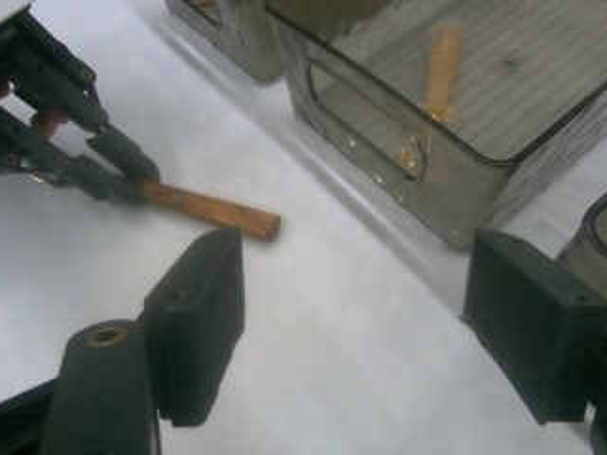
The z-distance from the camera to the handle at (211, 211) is 0.235 m.
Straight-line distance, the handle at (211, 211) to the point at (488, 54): 0.211 m.
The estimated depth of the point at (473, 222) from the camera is 0.181 m.
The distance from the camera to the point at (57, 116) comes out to 0.239 m.
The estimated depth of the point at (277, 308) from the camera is 0.212 m.
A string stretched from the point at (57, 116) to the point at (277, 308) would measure 0.167 m.
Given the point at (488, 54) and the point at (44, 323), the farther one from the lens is the point at (488, 54).
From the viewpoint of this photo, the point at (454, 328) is 0.192 m away.
